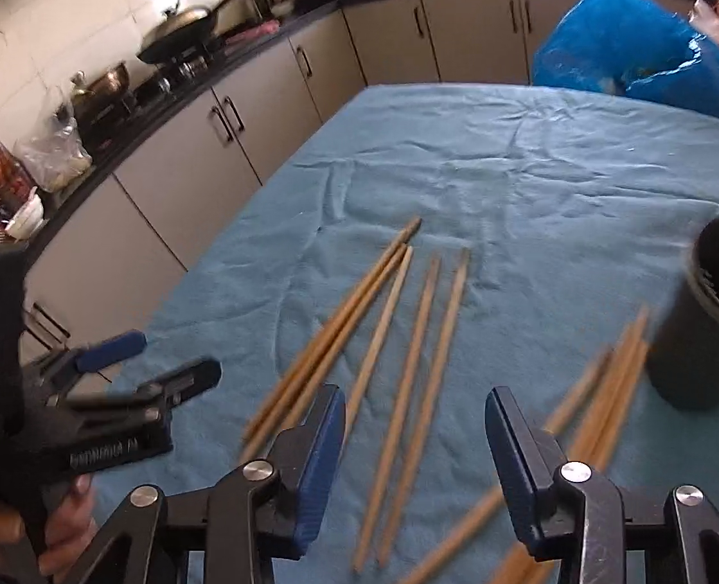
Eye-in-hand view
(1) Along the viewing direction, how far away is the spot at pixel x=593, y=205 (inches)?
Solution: 12 inches
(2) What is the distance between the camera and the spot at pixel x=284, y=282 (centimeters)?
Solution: 36 centimeters
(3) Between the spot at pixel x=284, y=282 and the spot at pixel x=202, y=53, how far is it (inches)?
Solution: 48 inches
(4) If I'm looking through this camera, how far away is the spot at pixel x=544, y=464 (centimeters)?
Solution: 8 centimeters
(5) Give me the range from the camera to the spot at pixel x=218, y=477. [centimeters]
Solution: 25 centimeters
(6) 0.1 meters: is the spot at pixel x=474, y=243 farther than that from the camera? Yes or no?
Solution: yes
